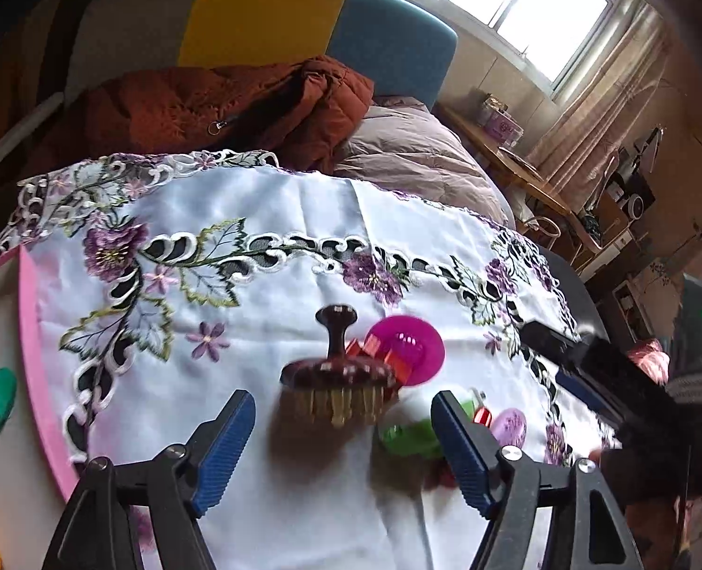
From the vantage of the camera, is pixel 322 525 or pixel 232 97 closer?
pixel 322 525

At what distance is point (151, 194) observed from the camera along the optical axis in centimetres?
21.9

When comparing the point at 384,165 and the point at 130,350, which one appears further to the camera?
the point at 384,165

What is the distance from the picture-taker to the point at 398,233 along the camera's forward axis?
0.314 metres

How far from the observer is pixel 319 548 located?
11.3 cm

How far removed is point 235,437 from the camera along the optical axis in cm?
8.8

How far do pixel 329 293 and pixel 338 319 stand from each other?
6.8cm

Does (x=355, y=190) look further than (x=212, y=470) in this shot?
Yes

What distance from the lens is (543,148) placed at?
3.717 feet

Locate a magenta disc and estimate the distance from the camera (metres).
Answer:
(408, 349), 0.187 metres

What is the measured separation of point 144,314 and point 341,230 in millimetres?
188

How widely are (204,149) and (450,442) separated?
0.503 metres

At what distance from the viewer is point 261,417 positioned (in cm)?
15.2

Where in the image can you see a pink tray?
(32, 344)

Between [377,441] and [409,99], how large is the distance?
848 mm

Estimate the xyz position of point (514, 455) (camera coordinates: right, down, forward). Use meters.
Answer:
(0.050, 0.049, 0.065)

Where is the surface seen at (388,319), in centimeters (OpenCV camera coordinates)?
(2.5, 2.3, 18.9)

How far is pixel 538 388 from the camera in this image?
0.876ft

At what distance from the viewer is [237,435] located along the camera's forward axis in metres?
0.090

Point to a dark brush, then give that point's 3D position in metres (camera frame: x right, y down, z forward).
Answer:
(337, 386), at (-0.006, 0.048, 0.131)
